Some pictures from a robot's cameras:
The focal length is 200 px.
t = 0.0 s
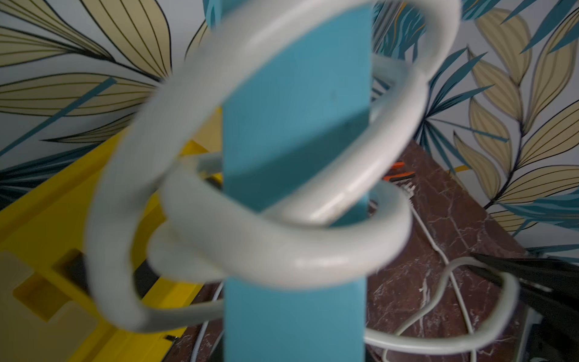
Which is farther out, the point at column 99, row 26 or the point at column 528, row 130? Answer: the point at column 528, row 130
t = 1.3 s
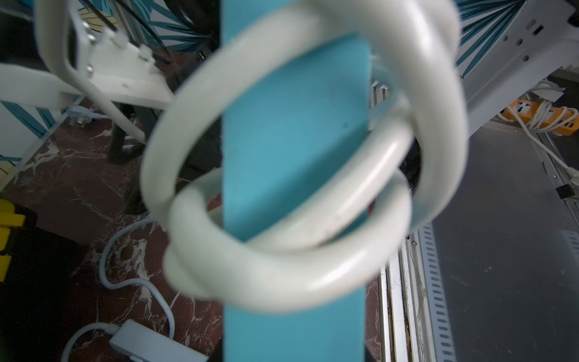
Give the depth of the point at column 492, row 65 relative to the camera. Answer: 248 mm
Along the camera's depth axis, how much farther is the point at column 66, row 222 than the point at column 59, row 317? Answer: 63 mm
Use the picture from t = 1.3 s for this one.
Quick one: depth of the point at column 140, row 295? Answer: 329 mm
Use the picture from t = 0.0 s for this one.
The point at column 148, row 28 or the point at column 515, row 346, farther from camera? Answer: the point at column 515, row 346
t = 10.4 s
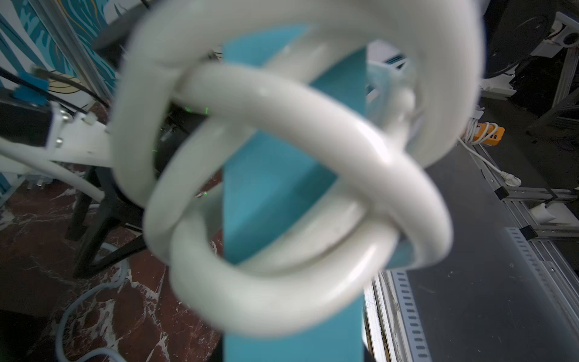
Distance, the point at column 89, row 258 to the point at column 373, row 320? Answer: 444 mm
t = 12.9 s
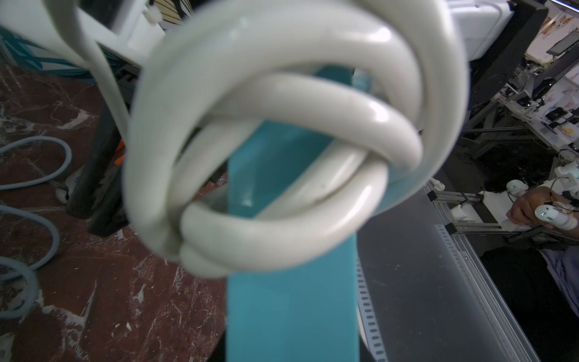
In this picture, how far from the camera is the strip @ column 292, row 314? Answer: 59 mm
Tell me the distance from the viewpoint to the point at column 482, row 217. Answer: 789 mm
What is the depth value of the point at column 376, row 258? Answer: 517 mm
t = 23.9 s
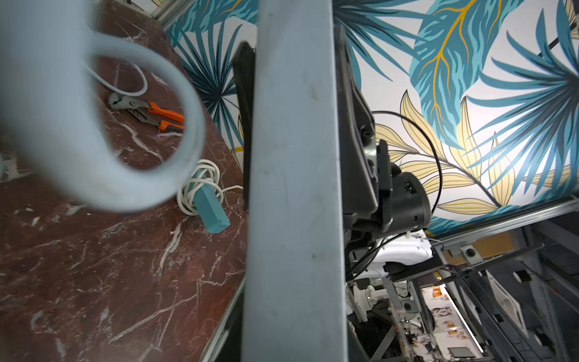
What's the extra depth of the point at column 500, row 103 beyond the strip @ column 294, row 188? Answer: 500 mm
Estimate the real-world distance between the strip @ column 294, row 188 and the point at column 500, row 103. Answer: 790 mm
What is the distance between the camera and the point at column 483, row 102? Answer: 565 mm
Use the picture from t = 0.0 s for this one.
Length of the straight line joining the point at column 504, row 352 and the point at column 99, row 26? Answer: 842 mm
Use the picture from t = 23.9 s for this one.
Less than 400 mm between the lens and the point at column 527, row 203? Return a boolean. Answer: false
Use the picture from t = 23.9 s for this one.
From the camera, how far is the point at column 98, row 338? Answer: 262 mm
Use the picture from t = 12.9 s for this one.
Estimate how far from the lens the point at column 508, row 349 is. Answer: 505 mm
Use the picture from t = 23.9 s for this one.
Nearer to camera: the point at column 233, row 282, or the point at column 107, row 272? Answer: the point at column 107, row 272
